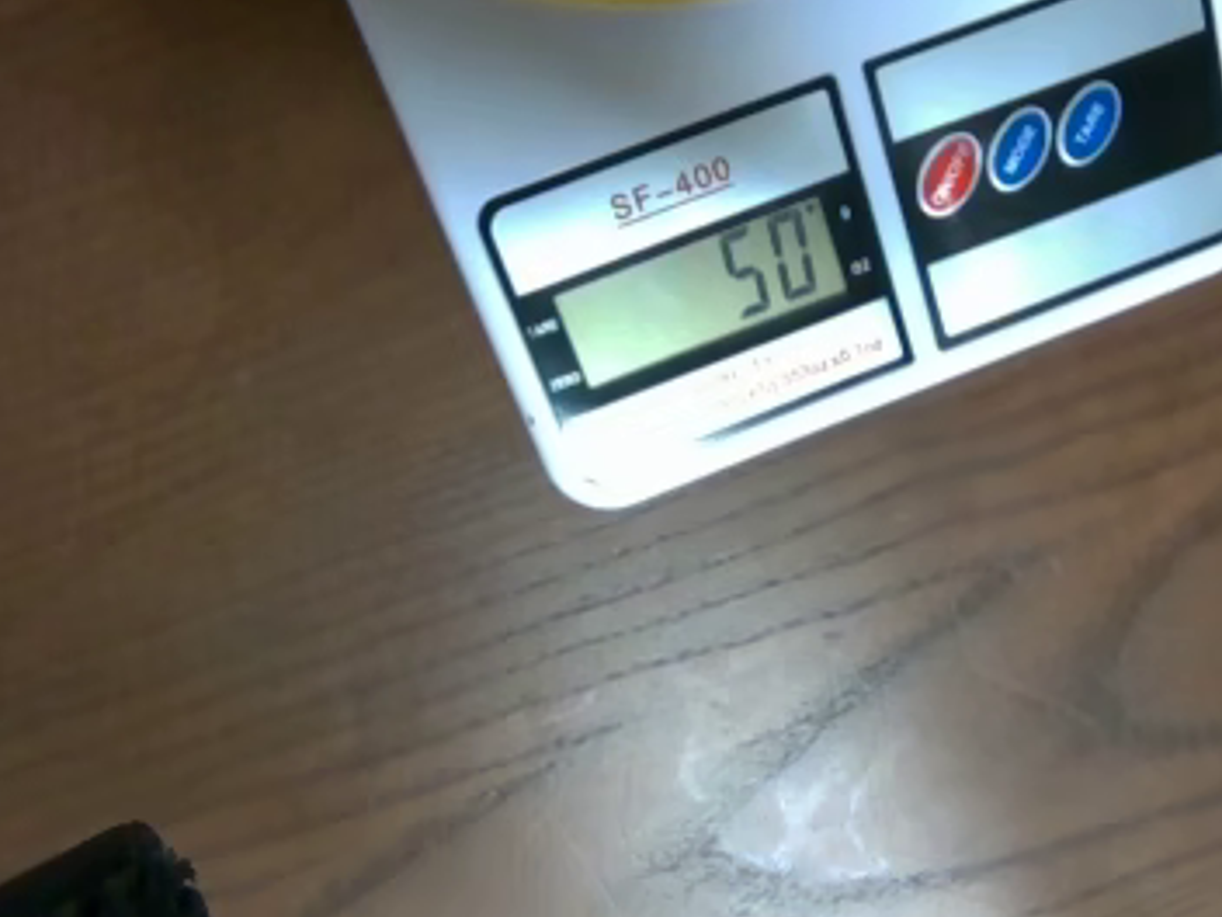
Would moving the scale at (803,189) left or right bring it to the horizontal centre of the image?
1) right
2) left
2
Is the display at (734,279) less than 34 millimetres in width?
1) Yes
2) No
1
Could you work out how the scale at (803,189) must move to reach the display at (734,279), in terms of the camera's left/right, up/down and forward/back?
left 13 millimetres, down 16 millimetres and forward 3 millimetres
